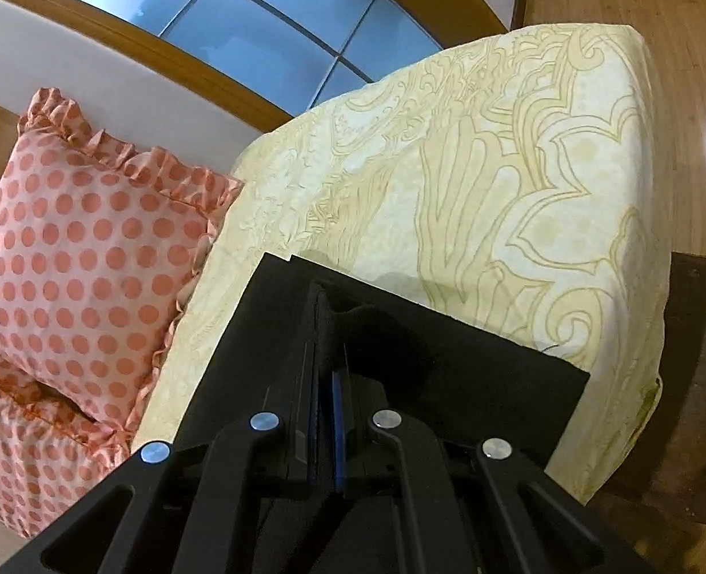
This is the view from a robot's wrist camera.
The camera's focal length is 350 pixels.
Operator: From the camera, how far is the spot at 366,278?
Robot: 17.0 cm.
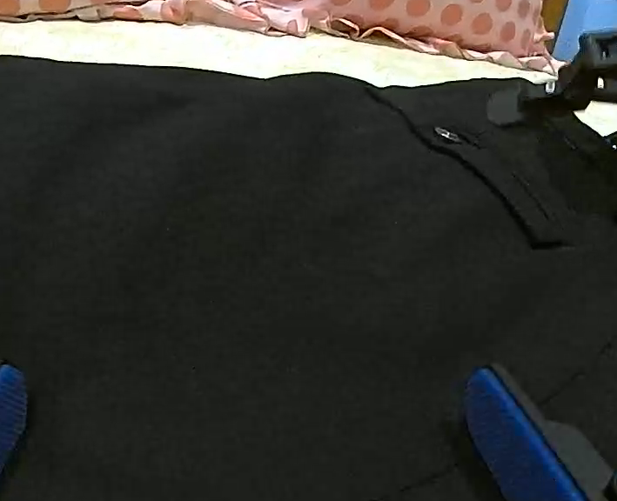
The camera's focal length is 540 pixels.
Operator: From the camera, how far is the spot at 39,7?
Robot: 37.7 cm.
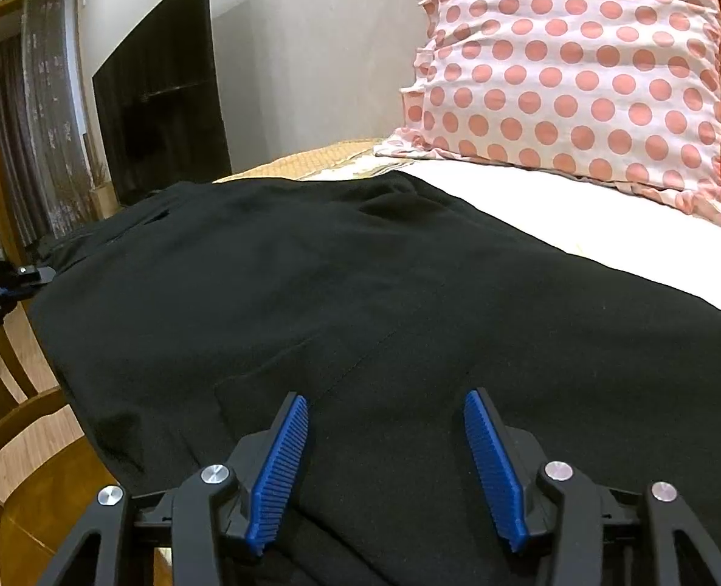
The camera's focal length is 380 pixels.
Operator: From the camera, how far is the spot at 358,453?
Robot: 11.2 cm.
